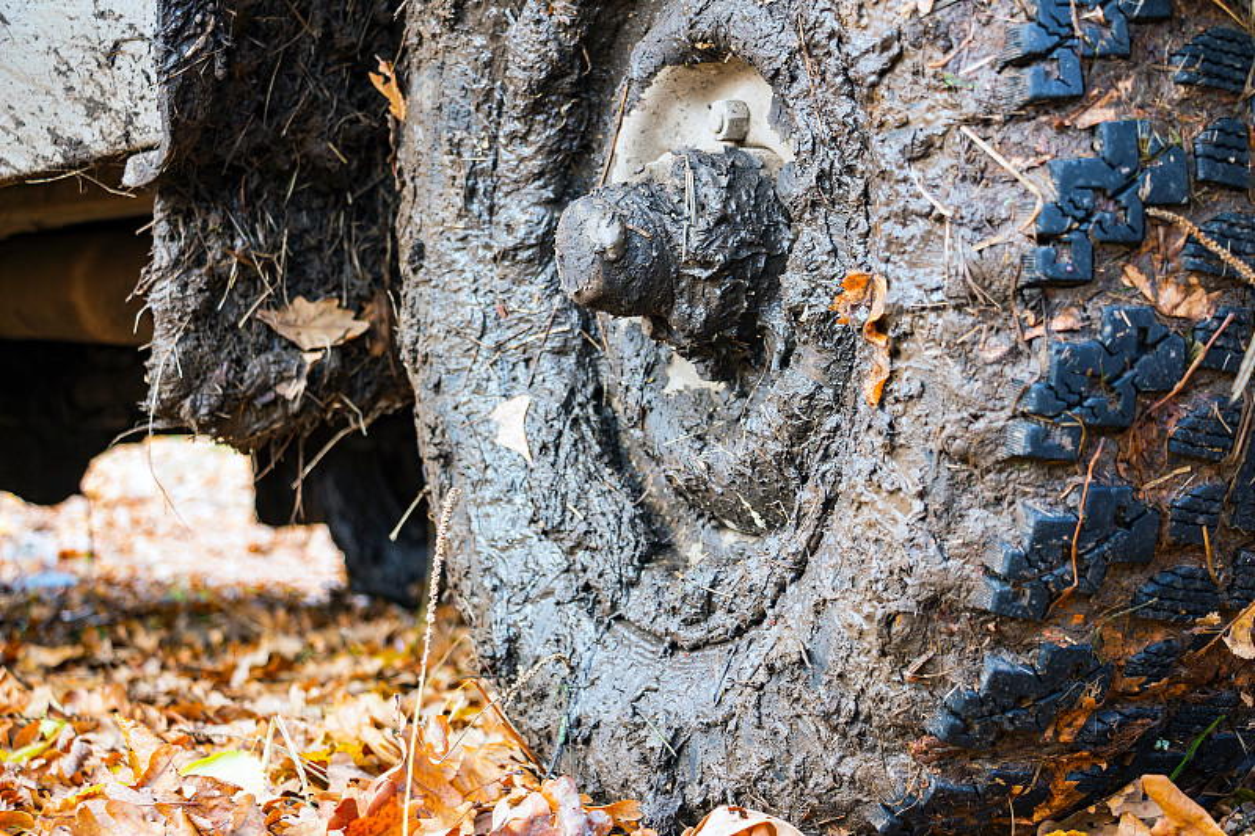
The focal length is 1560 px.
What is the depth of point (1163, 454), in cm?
85.6
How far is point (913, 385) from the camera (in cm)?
89.8
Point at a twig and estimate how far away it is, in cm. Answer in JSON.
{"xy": [1078, 527], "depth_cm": 85.4}
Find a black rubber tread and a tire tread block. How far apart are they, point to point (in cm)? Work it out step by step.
Black rubber tread: pixel (1054, 552), depth ≈ 85.6 cm
Tire tread block: pixel (1020, 695), depth ≈ 88.4 cm
Gap in the image plane ≈ 8.4 cm
Depth gap = 88.4 − 85.6 = 2.8 cm
Distance = √(gap in the image plane² + depth gap²) = √(8.4² + 2.8²) = 8.9 cm
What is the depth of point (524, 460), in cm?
121.0
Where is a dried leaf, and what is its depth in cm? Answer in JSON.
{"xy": [877, 342], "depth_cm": 91.8}
